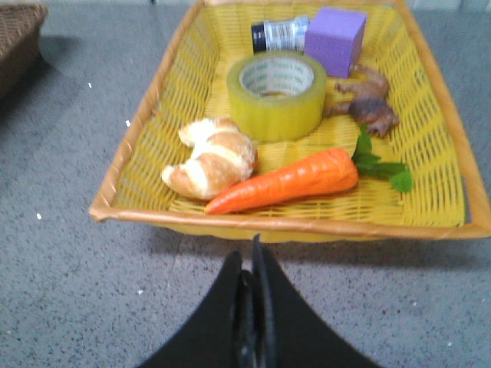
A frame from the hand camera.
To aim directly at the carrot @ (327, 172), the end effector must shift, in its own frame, down.
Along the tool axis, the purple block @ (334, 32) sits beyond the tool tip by 38.0 cm.
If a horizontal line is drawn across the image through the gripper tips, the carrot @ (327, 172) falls above it.
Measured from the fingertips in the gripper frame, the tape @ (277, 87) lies 3.6 cm to the right, 0.9 cm up and 37.4 cm forward.
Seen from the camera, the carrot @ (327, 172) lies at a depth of 32.8 cm.
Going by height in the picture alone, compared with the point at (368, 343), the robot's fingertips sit higher.
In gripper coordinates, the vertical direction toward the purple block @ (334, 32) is up.
